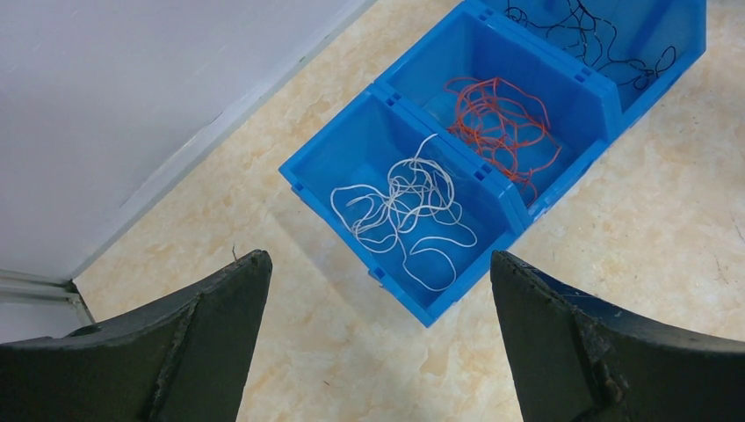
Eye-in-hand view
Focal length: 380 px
How much reach is still needed along the approach axis to get level with the blue bin seen at <373, 135> (m)?
=> 0.315 meters
Find the left/right offset of the blue bin seen at <373, 135> relative to the tips of the gripper. Measure in m.
=> 0.007 meters left
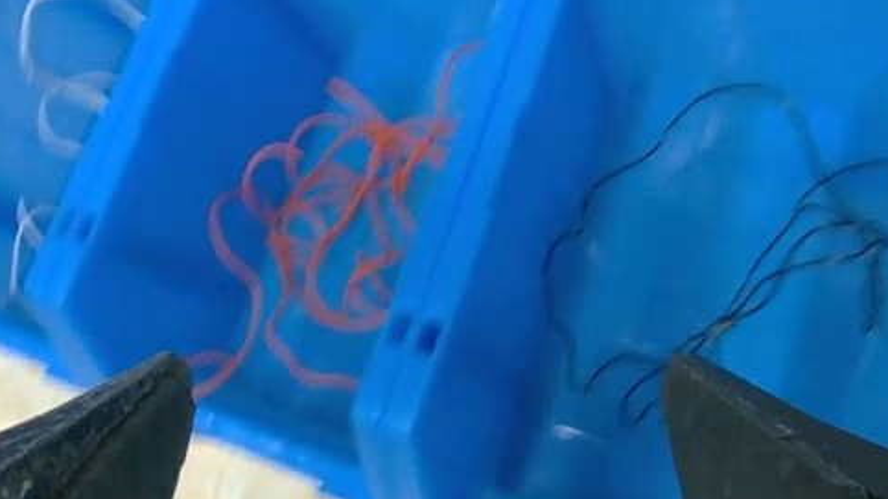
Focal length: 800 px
How much reach is still needed along the approach axis to get level with the blue bin seen at <811, 34> (m)?
=> 0.176 meters
Find the left/right offset of the blue bin seen at <811, 34> relative to the tips of the gripper. Measure in m.
=> 0.140 meters right
